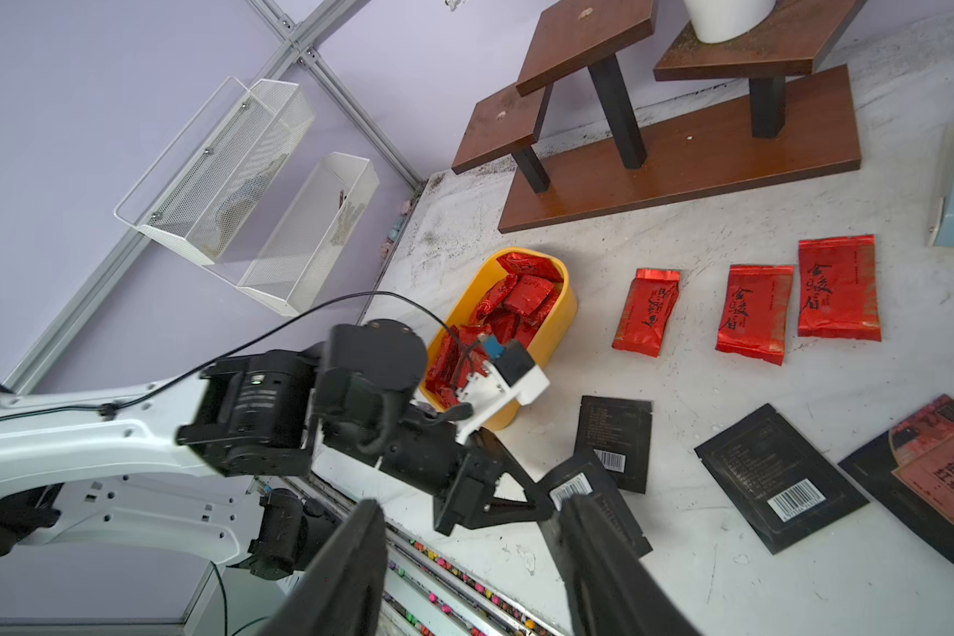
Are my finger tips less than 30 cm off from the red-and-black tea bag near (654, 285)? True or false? False.
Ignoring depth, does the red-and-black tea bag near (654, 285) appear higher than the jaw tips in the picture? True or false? True.
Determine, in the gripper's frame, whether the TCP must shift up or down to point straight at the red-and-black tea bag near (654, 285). Down.
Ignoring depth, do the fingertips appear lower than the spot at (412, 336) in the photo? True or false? True.
